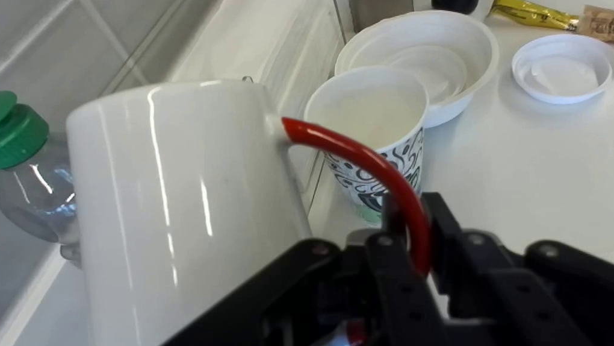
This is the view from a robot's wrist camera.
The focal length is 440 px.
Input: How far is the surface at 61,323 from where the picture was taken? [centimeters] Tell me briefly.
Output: 30.7 centimetres, roughly.
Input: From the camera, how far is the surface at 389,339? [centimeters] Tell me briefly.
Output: Depth: 8.3 centimetres.
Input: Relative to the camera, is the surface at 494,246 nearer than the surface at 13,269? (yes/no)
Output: Yes.
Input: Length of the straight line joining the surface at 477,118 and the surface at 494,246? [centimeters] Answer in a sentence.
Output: I get 33.1 centimetres.
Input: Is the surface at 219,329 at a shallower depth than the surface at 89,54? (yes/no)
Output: Yes.
